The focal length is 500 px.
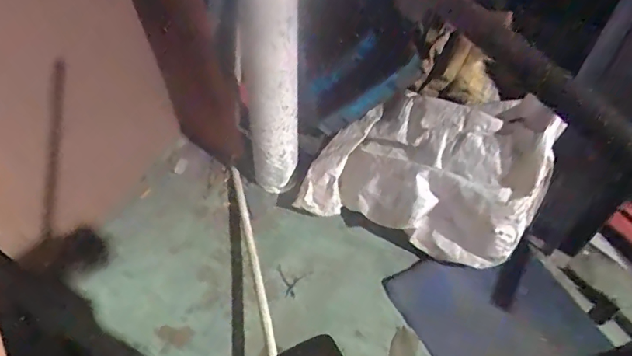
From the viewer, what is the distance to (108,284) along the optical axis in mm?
1123

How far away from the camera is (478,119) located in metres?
1.008

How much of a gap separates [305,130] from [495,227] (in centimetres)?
51.7

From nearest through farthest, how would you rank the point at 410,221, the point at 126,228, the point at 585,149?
the point at 585,149 → the point at 410,221 → the point at 126,228

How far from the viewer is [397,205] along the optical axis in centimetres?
110.8

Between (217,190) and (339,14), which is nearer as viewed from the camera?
(339,14)

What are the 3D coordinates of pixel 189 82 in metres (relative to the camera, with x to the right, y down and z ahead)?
(-0.341, -0.257, 1.349)

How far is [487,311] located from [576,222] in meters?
0.296

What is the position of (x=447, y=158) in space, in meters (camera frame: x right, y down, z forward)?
(0.293, -0.044, 1.112)

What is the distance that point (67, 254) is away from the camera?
114.1 centimetres

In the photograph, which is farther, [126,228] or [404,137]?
[126,228]

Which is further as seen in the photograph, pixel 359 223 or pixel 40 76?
pixel 359 223

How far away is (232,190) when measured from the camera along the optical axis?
1308 mm

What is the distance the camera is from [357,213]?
1.253 metres

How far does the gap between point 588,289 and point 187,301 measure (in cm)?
94.0

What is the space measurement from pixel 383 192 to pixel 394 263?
0.646 feet

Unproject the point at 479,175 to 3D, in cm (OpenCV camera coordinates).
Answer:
(34.7, -0.6, 106.1)

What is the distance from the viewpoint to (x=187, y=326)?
3.598ft

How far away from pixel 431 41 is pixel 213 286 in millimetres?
836

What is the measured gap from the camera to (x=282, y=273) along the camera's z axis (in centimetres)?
119.2

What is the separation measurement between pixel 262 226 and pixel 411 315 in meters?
0.430

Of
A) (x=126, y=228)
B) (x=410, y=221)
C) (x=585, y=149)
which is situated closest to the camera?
(x=585, y=149)

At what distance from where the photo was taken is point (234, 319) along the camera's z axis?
3.645ft
